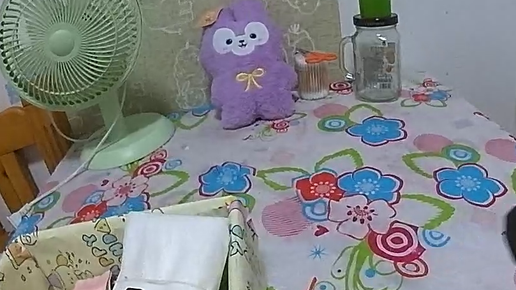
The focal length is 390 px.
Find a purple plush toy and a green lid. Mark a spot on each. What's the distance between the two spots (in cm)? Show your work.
Purple plush toy: at (242, 46), depth ≈ 60.0 cm
Green lid: at (374, 0), depth ≈ 57.3 cm
Offset across the image ≈ 22.1 cm
Depth offset = 60.0 - 57.3 = 2.7 cm
Total distance = sqrt(offset across the image^2 + depth offset^2) = sqrt(22.1^2 + 2.7^2) = 22.3 cm
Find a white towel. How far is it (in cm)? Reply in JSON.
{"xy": [175, 257], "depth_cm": 21.4}
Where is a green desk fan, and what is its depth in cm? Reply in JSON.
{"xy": [69, 23], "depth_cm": 40.6}
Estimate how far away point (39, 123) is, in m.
0.621
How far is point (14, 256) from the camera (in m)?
0.241
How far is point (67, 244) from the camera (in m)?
0.260
